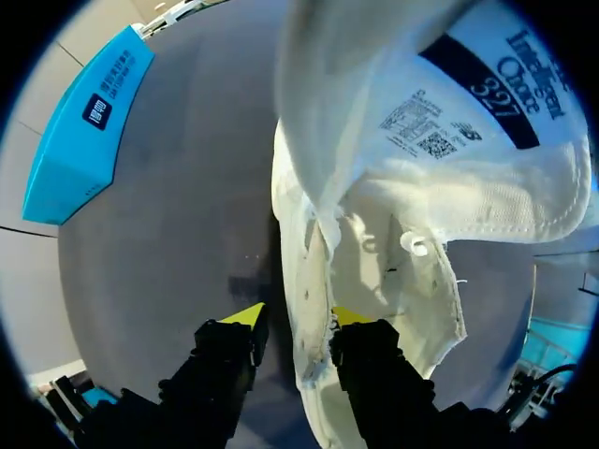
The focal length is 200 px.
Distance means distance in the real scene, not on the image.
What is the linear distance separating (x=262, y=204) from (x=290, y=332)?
0.386ft

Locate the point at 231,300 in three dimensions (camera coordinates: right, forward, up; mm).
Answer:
(-60, 165, -65)

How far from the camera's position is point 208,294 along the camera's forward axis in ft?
0.548

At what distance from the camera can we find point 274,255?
0.168 meters

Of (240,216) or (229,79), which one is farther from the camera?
(229,79)

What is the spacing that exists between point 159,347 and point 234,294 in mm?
137

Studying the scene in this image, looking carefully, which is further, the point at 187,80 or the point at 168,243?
the point at 187,80

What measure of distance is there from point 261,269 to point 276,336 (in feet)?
0.207

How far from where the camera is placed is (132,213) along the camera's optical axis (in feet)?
0.599

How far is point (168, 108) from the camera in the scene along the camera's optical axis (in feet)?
0.652

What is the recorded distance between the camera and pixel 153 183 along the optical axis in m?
0.185

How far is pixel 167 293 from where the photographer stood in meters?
0.169

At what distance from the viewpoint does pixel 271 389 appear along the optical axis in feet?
0.500

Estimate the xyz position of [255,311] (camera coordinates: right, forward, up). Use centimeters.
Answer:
(-2.3, 10.3, -4.6)

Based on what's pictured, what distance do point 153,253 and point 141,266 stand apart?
1.06 inches

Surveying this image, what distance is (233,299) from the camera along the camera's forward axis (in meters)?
0.165

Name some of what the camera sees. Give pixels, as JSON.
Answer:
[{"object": "tongue", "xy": [421, 123]}]

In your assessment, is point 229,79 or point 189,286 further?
point 229,79
